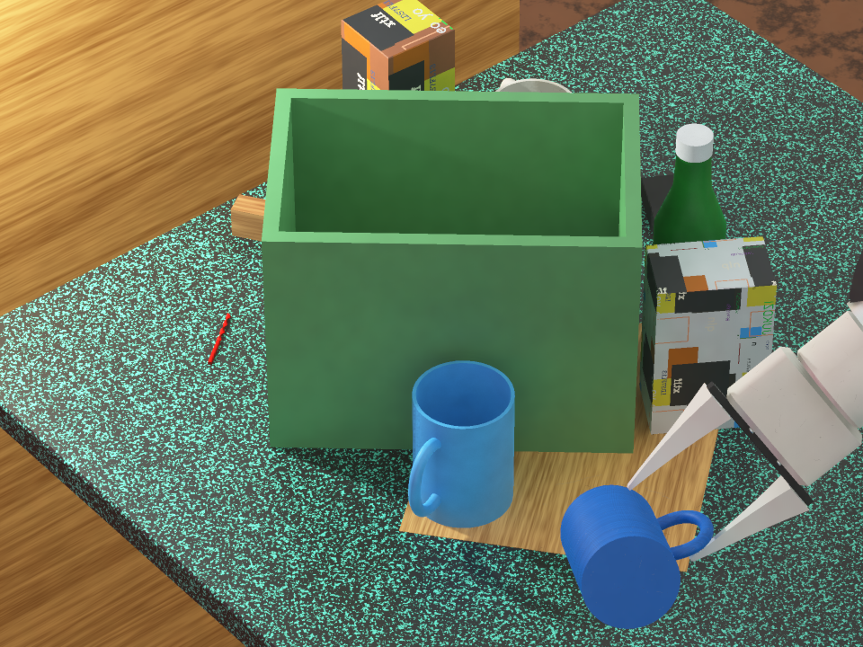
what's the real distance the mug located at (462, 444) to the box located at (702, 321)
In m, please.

The distance is about 0.23 meters.

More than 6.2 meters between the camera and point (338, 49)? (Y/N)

N

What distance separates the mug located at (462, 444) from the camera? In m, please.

It's 2.97 meters away.

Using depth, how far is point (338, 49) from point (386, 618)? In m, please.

Around 0.91 meters.

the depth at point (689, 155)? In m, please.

Somewhere near 3.04 meters.

